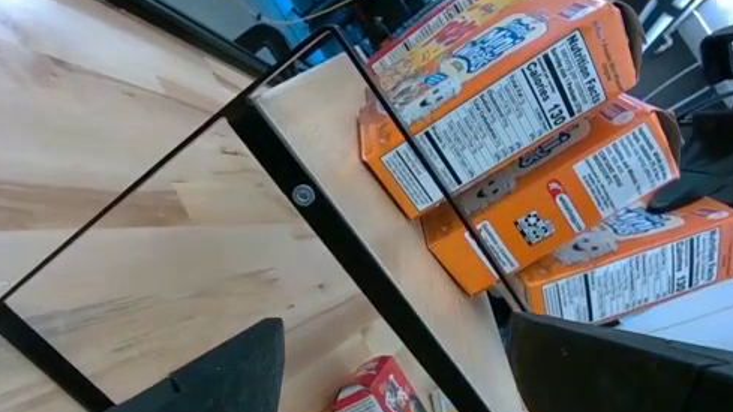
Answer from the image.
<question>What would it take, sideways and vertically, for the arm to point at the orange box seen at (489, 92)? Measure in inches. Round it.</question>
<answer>right 2 inches / up 2 inches</answer>
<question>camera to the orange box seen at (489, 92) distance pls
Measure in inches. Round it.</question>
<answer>8 inches</answer>
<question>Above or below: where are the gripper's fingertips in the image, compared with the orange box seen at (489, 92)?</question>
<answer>below</answer>
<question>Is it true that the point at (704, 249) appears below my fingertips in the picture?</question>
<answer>no</answer>
